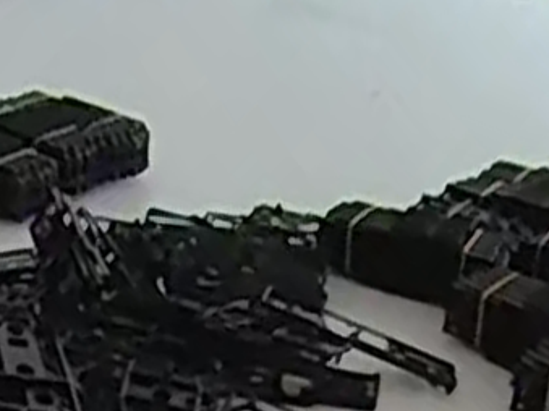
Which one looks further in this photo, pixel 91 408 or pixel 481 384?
pixel 481 384

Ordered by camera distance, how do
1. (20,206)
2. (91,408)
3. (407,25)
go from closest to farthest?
(91,408) → (20,206) → (407,25)

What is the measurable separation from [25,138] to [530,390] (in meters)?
0.430

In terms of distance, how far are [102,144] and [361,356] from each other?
0.312 m

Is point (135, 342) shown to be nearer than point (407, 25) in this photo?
Yes

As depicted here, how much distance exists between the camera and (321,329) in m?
0.688

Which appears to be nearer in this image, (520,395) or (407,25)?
(520,395)

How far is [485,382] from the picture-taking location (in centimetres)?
70.0

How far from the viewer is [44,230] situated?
0.793 meters

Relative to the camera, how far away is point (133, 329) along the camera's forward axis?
68.3 centimetres

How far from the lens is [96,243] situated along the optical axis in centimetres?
74.9

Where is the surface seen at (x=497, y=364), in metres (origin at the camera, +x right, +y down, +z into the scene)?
(0.136, 0.097, 0.721)

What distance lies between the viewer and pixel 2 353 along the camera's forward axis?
54.7 centimetres

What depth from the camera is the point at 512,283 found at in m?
0.733

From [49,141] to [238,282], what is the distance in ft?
0.728

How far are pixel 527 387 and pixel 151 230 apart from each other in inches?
10.20

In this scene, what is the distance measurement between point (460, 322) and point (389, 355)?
0.064m

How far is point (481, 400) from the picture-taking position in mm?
685

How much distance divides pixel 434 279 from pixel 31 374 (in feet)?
1.009

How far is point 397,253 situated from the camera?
2.562 ft

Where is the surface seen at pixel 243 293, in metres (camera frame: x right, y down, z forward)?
(-0.019, 0.056, 0.753)

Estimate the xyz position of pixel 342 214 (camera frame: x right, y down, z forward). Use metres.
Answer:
(0.046, 0.006, 0.808)

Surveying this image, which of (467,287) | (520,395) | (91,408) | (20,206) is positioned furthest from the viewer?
(20,206)
